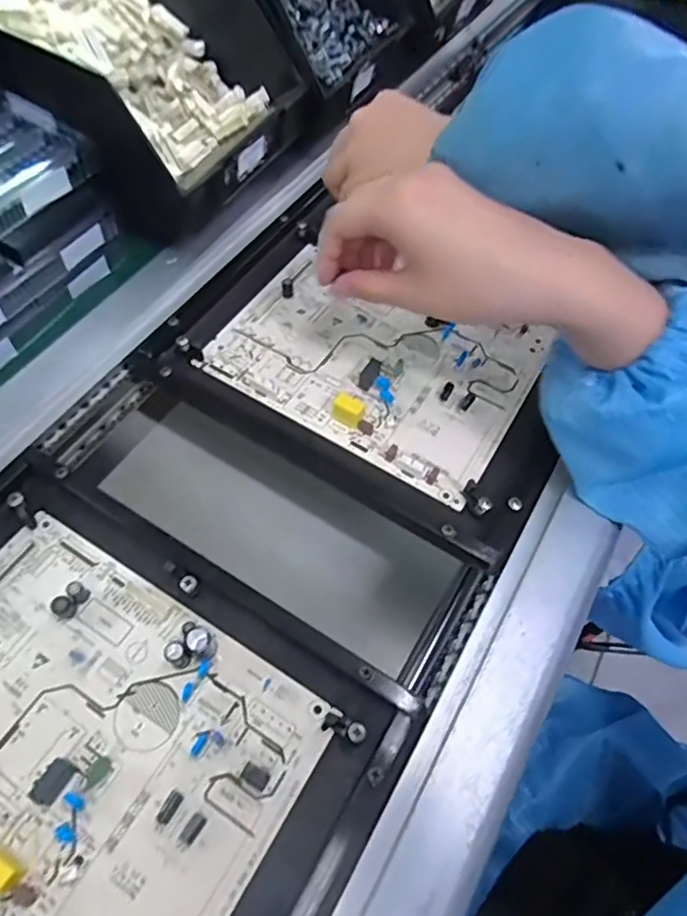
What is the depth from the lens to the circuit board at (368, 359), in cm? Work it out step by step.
Edge pixels: (260, 290), (509, 427)
Actual size across the view ≈ 19.3 cm
Size in the image = √((509 - 260)² + (427 - 290)²) = 284 px
Focal length ≈ 580 px
Distance from the camera = focal length × actual size / size in the image = 580 × 19.3 / 284 = 39.4 cm
